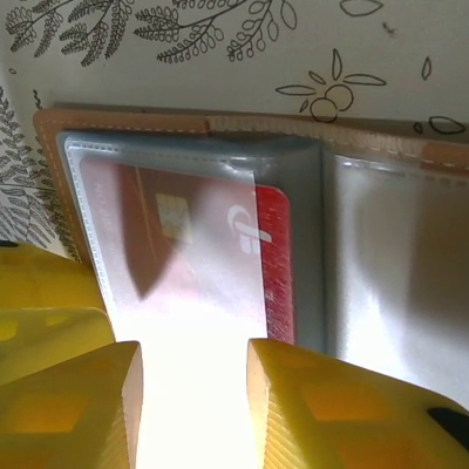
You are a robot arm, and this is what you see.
Q: What's the along-axis gap between the gripper tips and the carded sleeve seen at x=192, y=400? In cm, please. Reply in plain English.
A: The fingertips would come level with the carded sleeve seen at x=192, y=400 after a forward move of 2.5 centimetres.
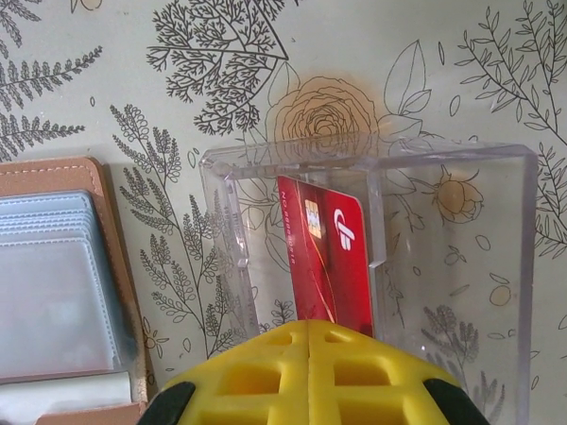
Q: What's the along-axis gap between the gripper tips and the red credit card seen at x=324, y=254? In cm, please. Reply in plain English.
A: The fingertips would come level with the red credit card seen at x=324, y=254 after a forward move of 1.9 centimetres.
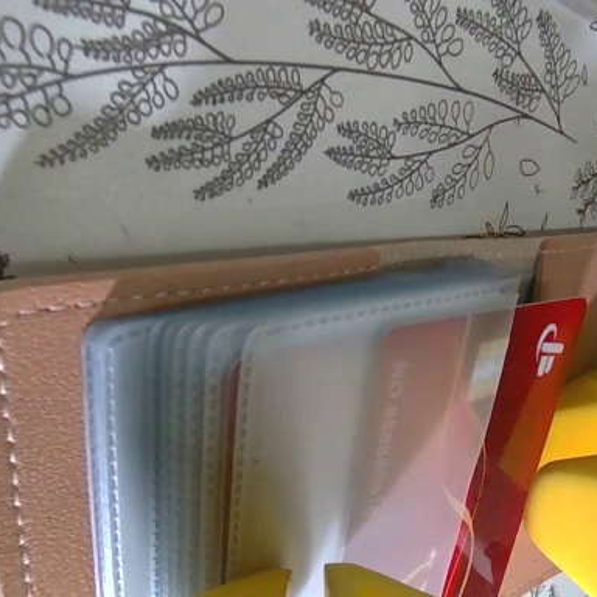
Q: What's the along-axis gap between the gripper tips and the red credit card seen at x=526, y=404? In cm, please. Reply in plain English.
A: The fingertips would come level with the red credit card seen at x=526, y=404 after a forward move of 3.3 centimetres.
